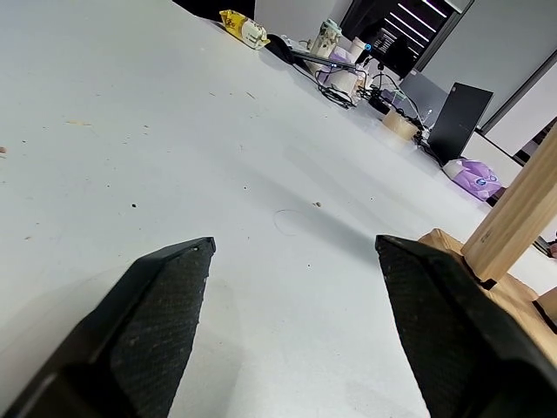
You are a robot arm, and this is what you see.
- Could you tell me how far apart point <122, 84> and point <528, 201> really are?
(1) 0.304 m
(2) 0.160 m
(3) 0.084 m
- 1
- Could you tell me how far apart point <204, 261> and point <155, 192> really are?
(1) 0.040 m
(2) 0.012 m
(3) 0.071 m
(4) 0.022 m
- 3
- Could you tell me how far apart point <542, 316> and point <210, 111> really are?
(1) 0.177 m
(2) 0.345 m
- 2
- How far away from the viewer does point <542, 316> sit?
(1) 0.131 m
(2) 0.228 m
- 2
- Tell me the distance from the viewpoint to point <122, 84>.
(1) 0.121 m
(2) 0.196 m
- 2
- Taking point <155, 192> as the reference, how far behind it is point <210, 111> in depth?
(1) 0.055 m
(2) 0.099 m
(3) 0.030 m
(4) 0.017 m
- 2
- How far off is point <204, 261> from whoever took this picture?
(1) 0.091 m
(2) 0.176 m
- 1
